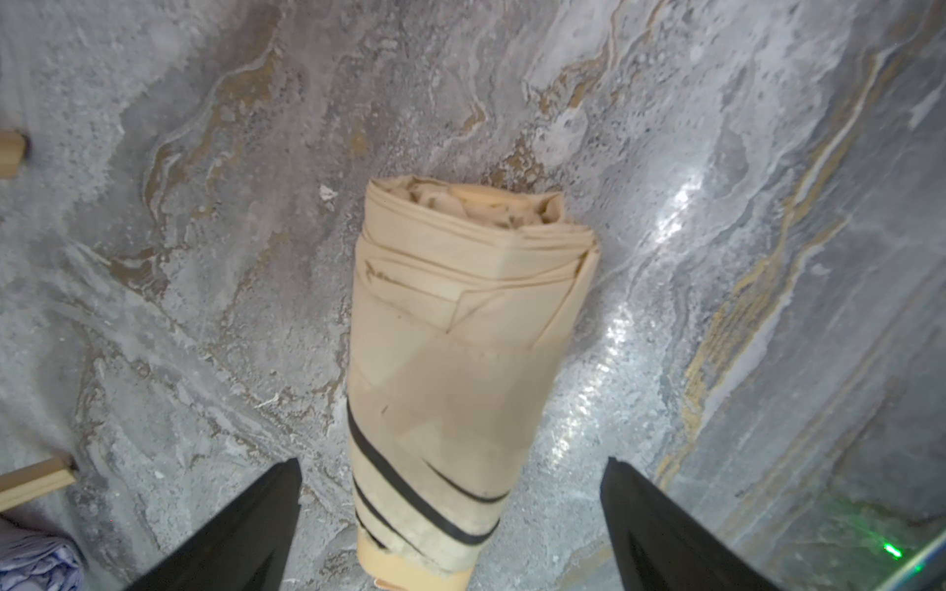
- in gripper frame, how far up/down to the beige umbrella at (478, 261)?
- 2.4 in up.
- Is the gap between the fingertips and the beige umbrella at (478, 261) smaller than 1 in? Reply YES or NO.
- NO.
